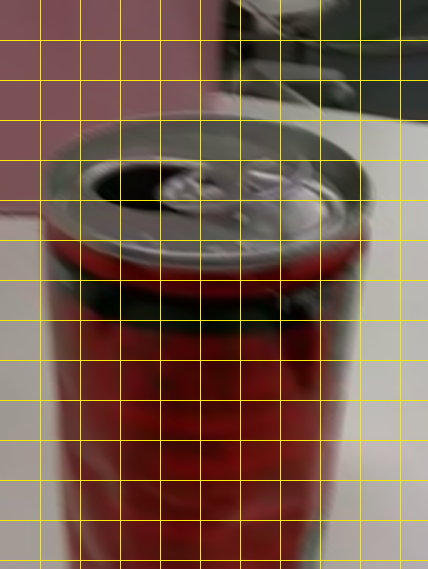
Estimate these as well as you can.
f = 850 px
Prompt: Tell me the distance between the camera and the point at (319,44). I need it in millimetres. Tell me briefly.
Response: The depth is 3165mm.

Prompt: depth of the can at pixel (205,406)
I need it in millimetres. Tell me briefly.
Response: It's about 127mm away.

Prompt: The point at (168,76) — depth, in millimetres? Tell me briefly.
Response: I'd estimate 325mm.

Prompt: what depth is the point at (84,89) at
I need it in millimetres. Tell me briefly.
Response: Roughly 307mm.

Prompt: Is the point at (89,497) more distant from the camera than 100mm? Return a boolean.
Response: True

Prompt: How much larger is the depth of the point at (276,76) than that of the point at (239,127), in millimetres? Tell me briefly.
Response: 2452mm farther.

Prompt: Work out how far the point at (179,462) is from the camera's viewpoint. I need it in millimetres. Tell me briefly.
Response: 133mm or so.

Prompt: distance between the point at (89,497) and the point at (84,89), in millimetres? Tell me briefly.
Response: ~195mm

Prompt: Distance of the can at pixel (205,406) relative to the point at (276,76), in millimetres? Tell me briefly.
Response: That's roughly 2573mm.

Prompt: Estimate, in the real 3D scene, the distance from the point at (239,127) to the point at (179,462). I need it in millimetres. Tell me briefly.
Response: My estimate is 60mm.

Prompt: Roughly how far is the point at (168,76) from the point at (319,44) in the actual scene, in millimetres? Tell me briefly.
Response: Best guess: 2986mm.

